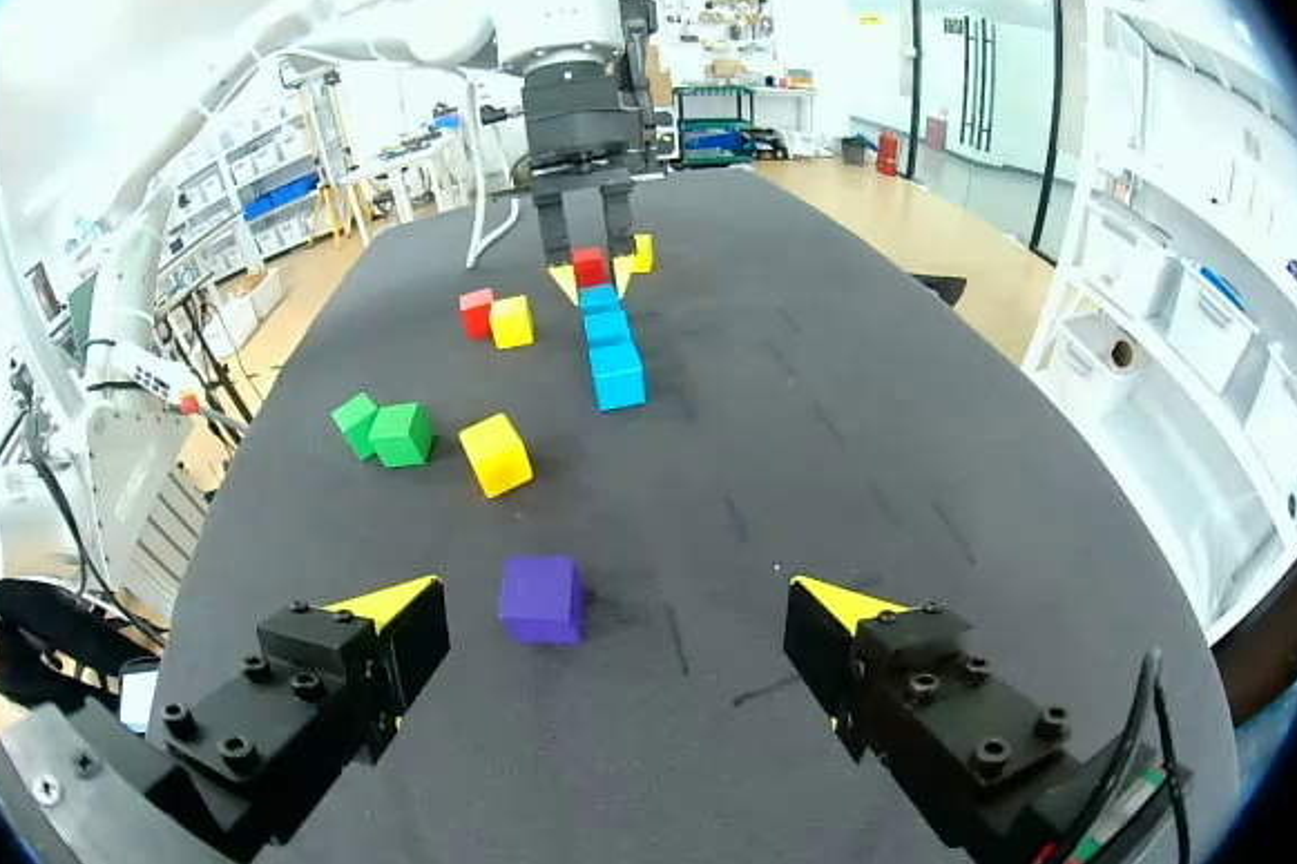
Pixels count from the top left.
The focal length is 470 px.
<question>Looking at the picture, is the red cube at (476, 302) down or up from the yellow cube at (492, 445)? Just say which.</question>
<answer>up</answer>
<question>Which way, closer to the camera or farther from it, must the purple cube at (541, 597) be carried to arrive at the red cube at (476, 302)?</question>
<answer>farther</answer>
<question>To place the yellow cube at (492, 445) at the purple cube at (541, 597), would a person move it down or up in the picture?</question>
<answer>down</answer>
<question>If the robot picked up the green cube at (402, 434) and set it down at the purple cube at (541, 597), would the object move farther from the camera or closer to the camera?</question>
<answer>closer</answer>
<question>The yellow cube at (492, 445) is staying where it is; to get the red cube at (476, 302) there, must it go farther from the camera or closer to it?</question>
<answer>closer</answer>
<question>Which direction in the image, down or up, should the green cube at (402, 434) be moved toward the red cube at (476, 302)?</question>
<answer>up</answer>
